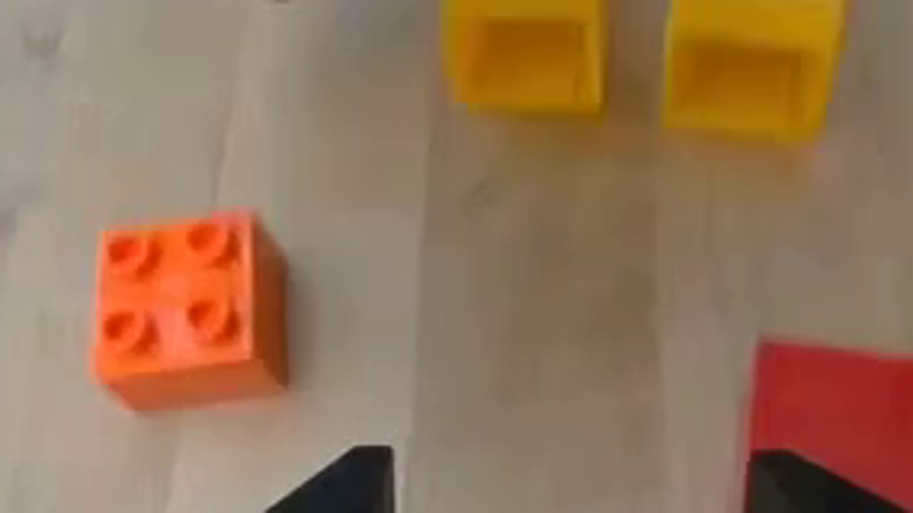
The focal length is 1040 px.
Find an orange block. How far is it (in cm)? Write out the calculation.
Location: (190, 306)
Edges: (94, 311), (286, 311)
Span in pixels = 286 - 94 = 192 px
Physical span ≈ 3.6 cm
Distance = focal length * physical span / span in pixels = 1040 * 3.6 / 192 = 19.5 cm
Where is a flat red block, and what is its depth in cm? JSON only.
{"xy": [872, 418], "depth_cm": 15.8}
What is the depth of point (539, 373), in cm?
20.1
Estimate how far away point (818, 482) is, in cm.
9.6
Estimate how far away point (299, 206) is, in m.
0.224
